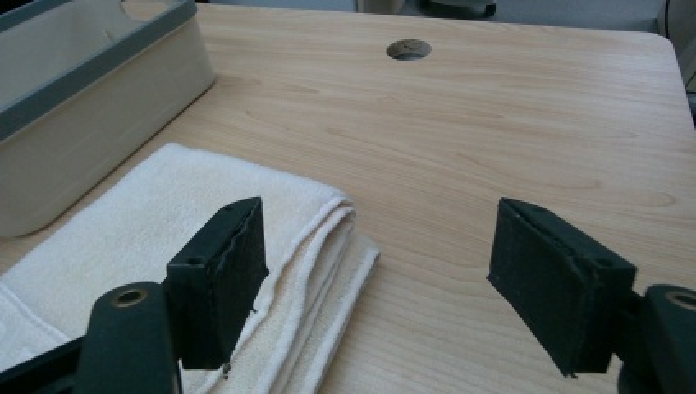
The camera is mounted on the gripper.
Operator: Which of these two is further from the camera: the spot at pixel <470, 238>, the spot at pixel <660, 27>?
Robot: The spot at pixel <660, 27> sits farther back.
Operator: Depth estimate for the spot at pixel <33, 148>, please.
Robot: 9.6 inches from the camera.
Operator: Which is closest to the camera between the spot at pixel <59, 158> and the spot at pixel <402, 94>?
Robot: The spot at pixel <59, 158> sits closer.
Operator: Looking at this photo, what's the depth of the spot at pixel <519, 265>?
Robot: About 3.4 inches.
